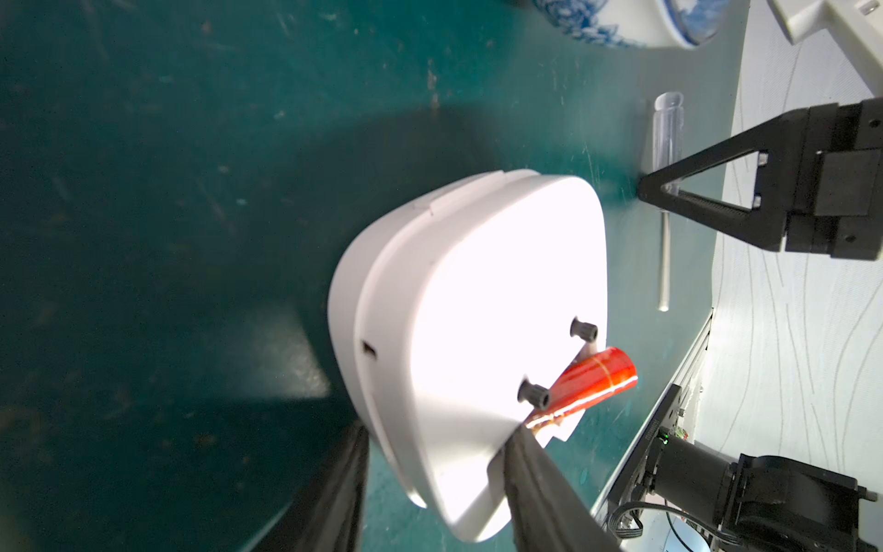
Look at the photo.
Q: fingertips—the battery distance, in mm? Roughly is fine. Just the number.
A: 59
Q: Is 99 mm more than the distance from the fingertips to the alarm? True or false?
A: true
